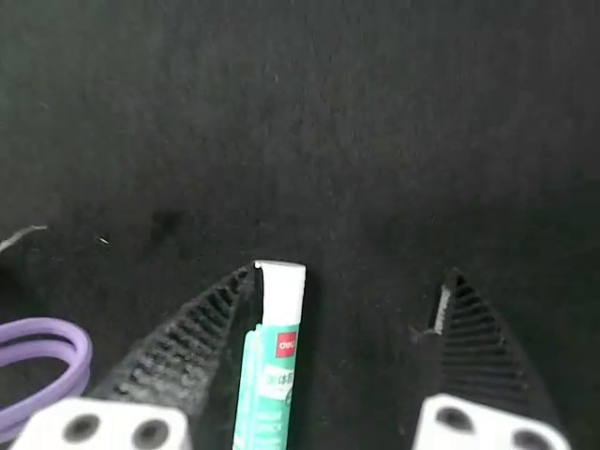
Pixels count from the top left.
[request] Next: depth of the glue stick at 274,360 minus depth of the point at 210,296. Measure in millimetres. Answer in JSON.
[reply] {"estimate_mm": 33}
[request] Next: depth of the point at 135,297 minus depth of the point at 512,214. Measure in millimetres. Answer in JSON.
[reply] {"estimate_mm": 41}
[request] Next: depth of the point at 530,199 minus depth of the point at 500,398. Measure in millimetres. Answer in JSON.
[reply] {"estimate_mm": 66}
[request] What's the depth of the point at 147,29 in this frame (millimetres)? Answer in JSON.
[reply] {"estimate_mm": 190}
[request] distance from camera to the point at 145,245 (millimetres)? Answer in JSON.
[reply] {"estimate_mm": 190}
